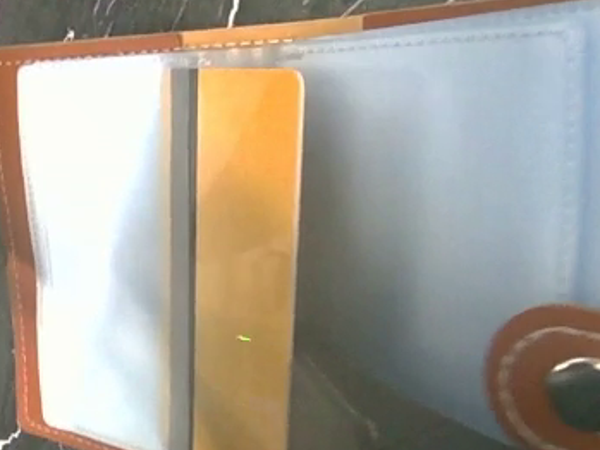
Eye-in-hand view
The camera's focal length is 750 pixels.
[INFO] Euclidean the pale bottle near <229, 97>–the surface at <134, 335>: not visible
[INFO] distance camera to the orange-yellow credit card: 5.1 inches
